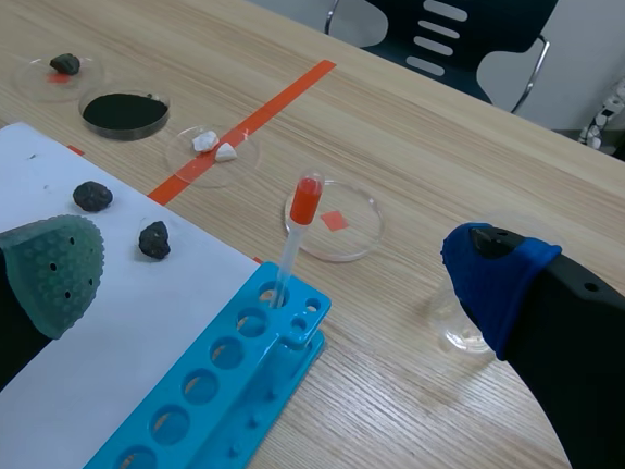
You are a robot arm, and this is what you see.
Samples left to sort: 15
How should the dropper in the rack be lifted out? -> Gently, without squeezing the bulb
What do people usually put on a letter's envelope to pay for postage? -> A stamp
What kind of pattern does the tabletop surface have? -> Light wood grain
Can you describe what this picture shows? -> A robot gripper reaches over a wooden table holding a blue rack with a red-topped dropper, clear dishes, dark and white lumps, and a sheet of white paper.
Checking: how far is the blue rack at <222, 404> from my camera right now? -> 8.3 inches
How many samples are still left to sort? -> There are 15 samples left to sort.
